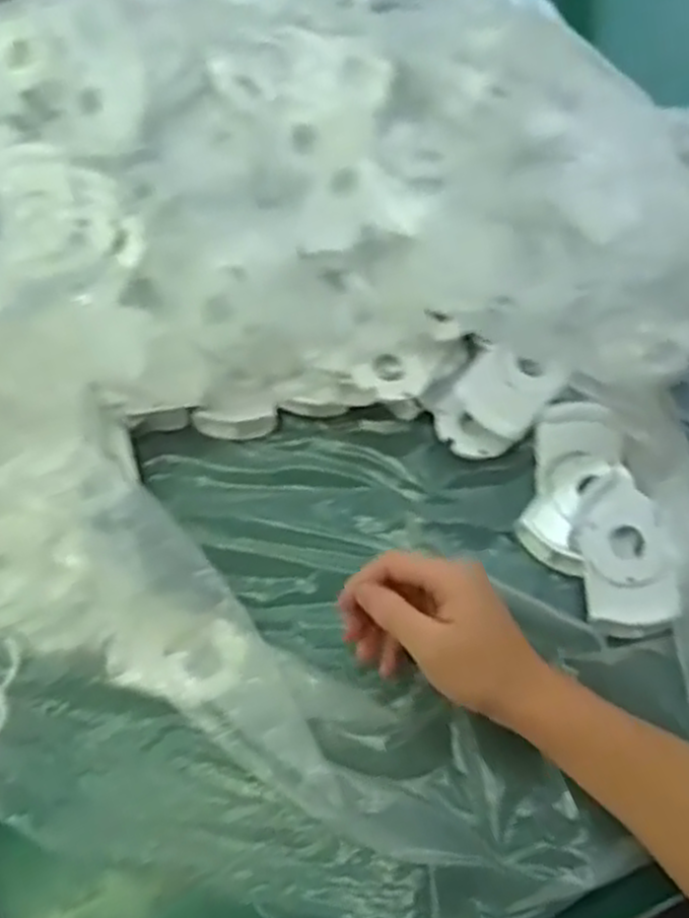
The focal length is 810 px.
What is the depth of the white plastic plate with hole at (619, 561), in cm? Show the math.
Endpoints: (611, 467), (646, 633)
Real span: about 10.9 cm
Span in the image = sqrt((646 - 611)^2 + (633 - 467)^2) = 170 px
Depth = focal length * real span / span in the image = 810 * 10.9 / 170 = 51.9 cm
